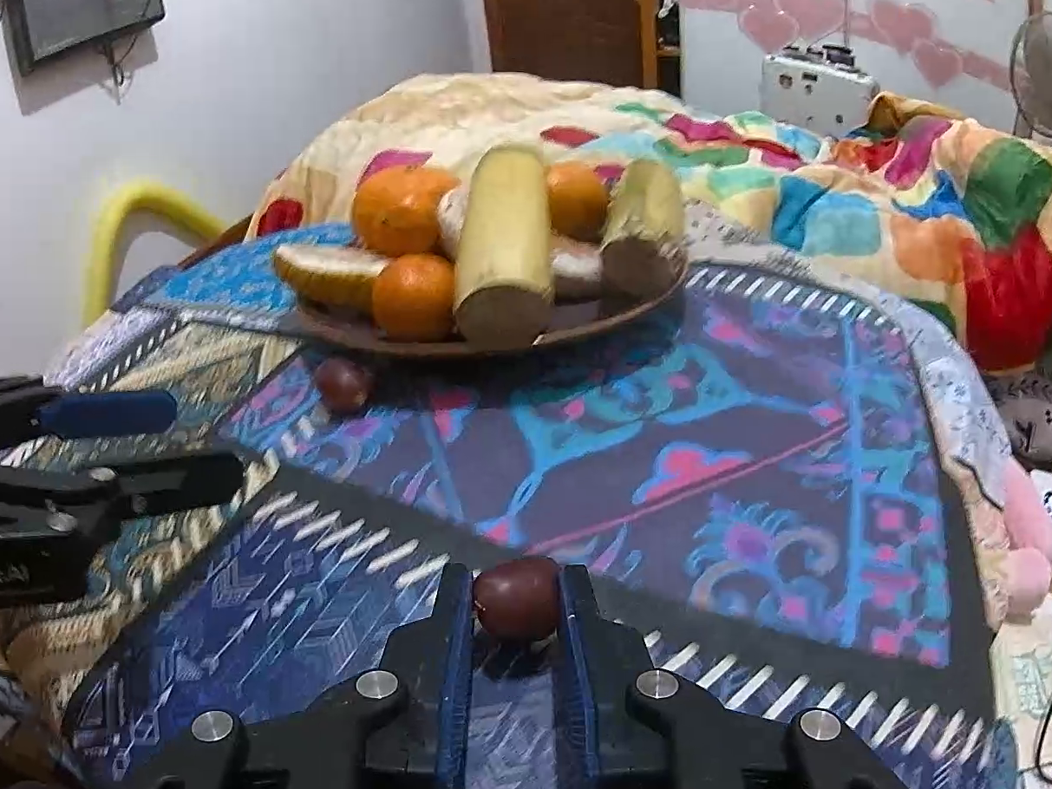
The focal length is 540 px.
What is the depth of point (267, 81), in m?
1.251
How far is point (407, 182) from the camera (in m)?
0.255
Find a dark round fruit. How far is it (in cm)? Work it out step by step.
Position in the image: (516, 600)
Endpoints: (516, 559), (516, 641)
Apparent size = 641 - 559 = 82 px
Real size ≈ 1.8 cm
Depth = focal length × real size / apparent size = 540 × 1.8 / 82 = 11.9 cm
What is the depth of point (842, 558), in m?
0.132
